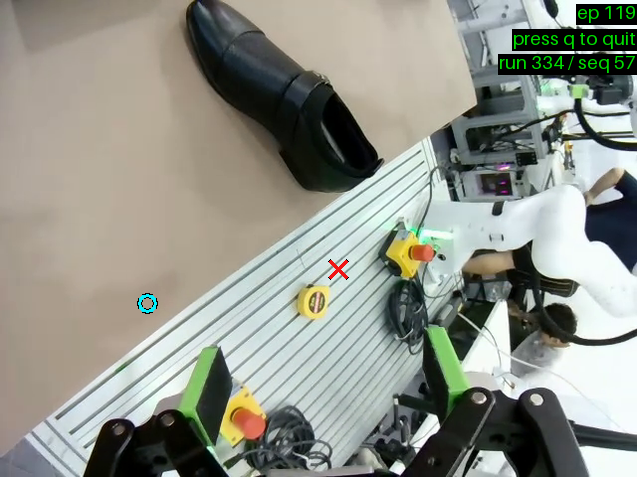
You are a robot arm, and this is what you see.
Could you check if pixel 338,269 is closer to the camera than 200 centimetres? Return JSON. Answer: {"estimate": true}
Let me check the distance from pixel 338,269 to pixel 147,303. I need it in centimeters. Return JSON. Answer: {"estimate_cm": 43.4}
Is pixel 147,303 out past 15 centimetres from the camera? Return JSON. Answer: {"estimate": true}
